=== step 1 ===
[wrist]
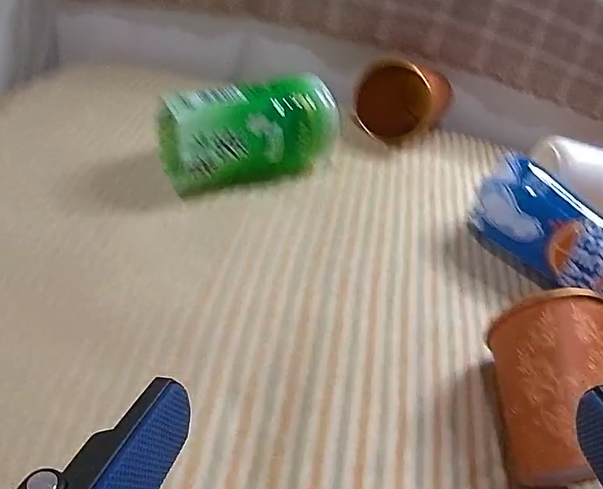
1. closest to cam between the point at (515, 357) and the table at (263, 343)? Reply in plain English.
The nearer one is the point at (515, 357).
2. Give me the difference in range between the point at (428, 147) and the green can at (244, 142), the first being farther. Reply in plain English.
The gap is 11.3 cm.
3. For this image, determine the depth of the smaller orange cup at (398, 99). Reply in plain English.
About 40.7 cm from the camera.
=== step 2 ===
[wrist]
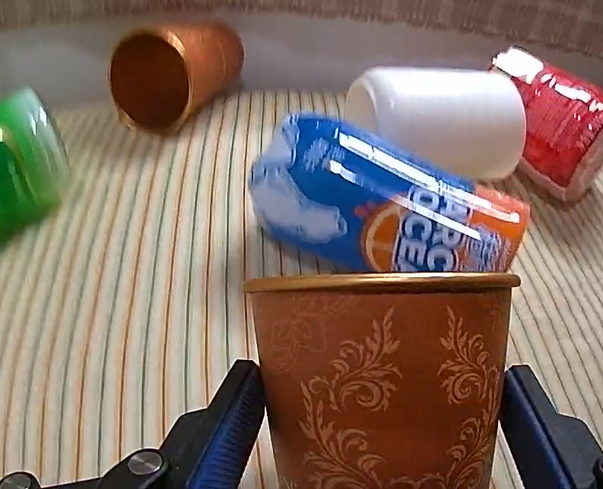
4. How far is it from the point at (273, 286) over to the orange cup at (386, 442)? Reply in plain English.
Somewhere around 4.0 cm.
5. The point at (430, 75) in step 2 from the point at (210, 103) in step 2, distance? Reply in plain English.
Looks like 16.5 cm.
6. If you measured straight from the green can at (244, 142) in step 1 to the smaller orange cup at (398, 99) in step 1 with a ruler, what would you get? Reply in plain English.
About 18.0 cm, straight-line.
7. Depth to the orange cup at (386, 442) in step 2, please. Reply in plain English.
That's 8.8 cm.
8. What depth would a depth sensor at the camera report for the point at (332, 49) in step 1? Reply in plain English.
Roughly 42.4 cm from the viewpoint.
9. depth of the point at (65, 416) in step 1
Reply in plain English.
18.5 cm, roughly.
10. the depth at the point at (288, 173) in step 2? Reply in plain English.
20.5 cm.
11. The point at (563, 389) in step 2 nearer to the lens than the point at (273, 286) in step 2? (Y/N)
N.
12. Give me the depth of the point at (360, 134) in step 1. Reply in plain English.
Around 40.3 cm.
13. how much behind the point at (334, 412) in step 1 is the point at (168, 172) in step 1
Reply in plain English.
The point at (168, 172) in step 1 is 10.0 cm farther back.
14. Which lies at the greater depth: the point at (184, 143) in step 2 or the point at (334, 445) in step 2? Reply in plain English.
Looks like the point at (184, 143) in step 2.
